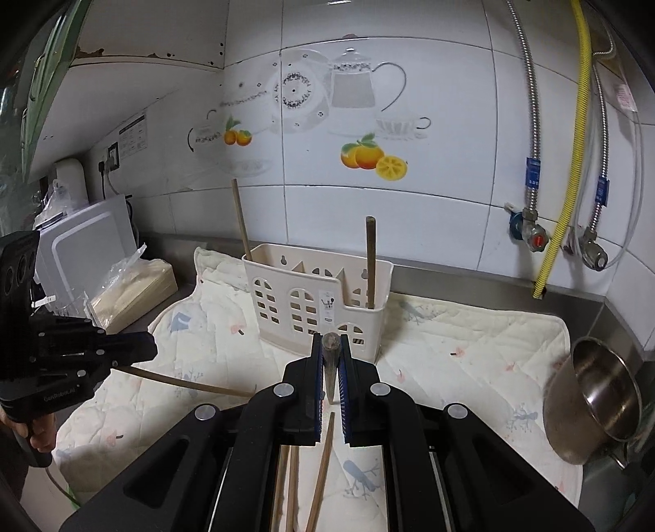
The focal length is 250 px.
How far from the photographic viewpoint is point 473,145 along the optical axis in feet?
0.90

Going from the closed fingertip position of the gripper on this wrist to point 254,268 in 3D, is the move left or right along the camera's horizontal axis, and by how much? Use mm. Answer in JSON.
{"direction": "left", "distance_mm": 96}

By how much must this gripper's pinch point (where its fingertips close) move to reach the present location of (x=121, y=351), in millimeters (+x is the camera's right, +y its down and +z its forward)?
(-152, 17, 4)

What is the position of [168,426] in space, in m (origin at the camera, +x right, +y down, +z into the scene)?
(-0.203, 0.190, 0.234)

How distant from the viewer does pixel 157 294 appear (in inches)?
18.90

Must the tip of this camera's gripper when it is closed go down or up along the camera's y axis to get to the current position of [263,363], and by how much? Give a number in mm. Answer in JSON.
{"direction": "down", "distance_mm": 88}

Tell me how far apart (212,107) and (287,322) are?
0.42 metres

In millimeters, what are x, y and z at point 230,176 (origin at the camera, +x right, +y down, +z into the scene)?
(-183, -192, 426)

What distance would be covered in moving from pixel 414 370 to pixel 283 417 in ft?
1.01

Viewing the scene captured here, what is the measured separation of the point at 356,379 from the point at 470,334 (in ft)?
1.14

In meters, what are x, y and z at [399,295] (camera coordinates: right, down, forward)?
(0.115, 0.027, 0.388)

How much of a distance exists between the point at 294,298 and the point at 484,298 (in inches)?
11.51

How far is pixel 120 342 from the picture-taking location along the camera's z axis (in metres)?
0.14

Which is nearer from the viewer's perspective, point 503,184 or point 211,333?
point 503,184

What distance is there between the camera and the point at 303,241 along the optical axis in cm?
44.0

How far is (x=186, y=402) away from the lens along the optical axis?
27.3cm

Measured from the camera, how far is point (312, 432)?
0.211 feet

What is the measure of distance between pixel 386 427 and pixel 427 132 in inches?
14.01

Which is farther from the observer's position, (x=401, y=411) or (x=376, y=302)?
(x=376, y=302)

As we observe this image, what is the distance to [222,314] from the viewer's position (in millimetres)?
437

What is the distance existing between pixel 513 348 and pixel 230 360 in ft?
1.50

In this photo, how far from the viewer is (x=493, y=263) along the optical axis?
1.112 feet

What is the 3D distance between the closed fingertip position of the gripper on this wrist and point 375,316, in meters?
0.17

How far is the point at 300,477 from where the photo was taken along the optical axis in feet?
0.65

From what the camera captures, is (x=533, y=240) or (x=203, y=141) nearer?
(x=533, y=240)

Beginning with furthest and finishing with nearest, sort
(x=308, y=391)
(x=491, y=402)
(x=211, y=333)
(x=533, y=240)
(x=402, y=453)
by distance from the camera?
(x=211, y=333) → (x=491, y=402) → (x=533, y=240) → (x=308, y=391) → (x=402, y=453)

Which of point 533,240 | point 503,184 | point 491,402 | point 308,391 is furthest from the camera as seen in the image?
point 503,184
